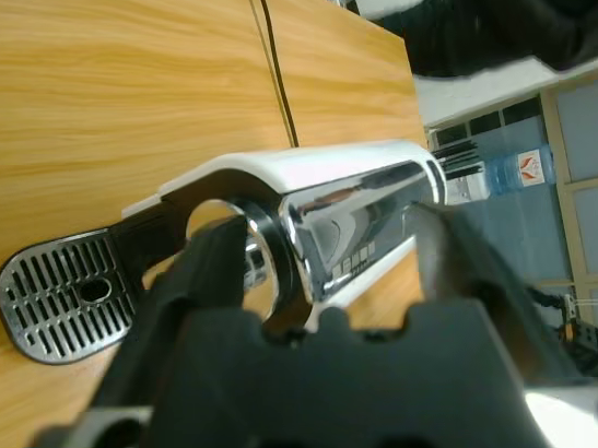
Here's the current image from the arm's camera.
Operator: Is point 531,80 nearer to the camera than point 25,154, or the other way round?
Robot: Point 25,154.
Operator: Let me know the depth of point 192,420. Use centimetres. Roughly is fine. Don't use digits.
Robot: Four centimetres.
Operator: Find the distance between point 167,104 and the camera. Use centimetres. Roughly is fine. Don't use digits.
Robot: Thirty-four centimetres.
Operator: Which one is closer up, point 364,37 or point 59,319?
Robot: Point 59,319.
